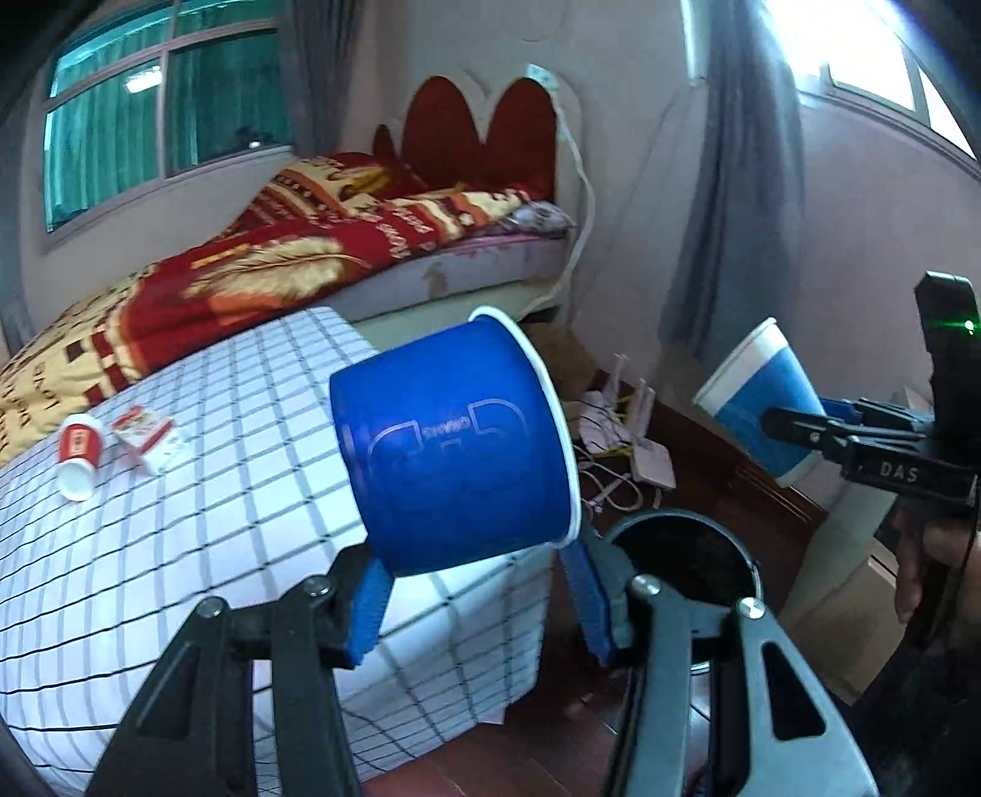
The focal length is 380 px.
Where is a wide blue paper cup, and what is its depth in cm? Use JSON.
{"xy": [451, 427], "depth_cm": 8.4}
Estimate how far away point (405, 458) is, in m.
0.083
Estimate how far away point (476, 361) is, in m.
0.090
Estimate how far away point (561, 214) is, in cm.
86.9
